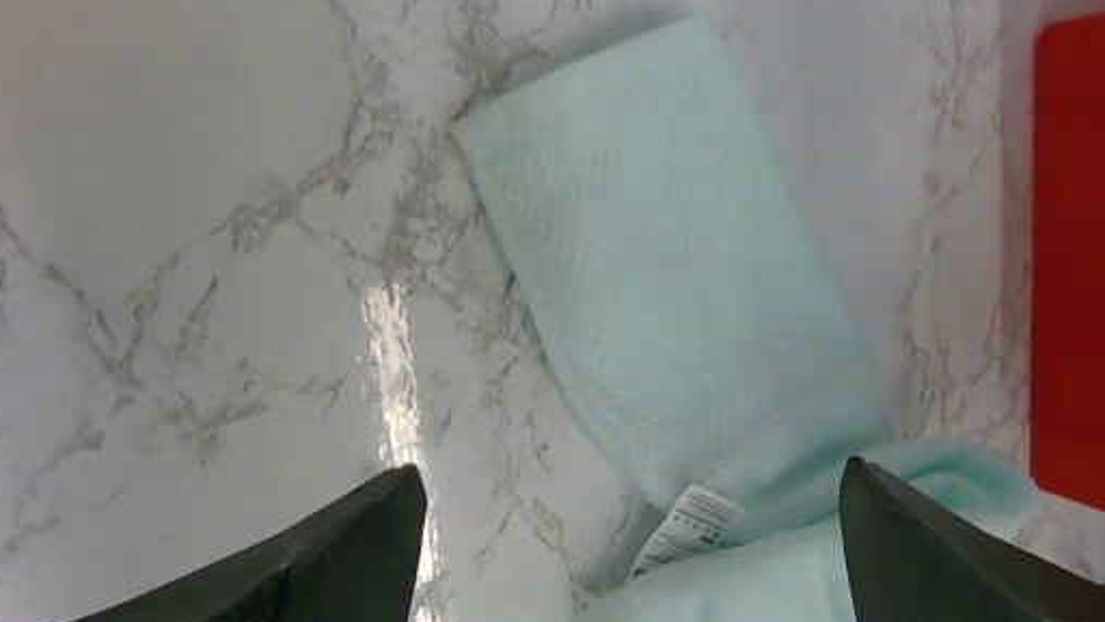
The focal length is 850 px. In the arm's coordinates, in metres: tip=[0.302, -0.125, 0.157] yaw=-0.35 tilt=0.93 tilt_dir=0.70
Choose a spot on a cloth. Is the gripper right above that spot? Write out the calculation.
Cloth: pixel (713, 361)
Going straight down, the gripper lands at: (376, 391)
Error right in the picture ≈ 0.139 m
Error up in the picture ≈ 0.002 m
Picture right, in the arm's axes = (cos(yaw), sin(yaw)) = (cos(-0.35), sin(-0.35)) = (0.939, -0.343)
Picture up, in the arm's axes = (-sin(yaw), cos(yaw)) = (0.343, 0.939)
Move = error right × picture right + error up × picture up = 0.139 × (0.939, -0.343) + 0.002 × (0.343, 0.939) = (0.131, -0.046) m
Target = tip + move = (0.302, -0.125) + (0.131, -0.046) = (0.433, -0.171) m
Length of the move = √(0.131² + (-0.046)²) = 0.139 m
Lined up (within 0.02 m)? 0.139 ≥ 0.02, so no
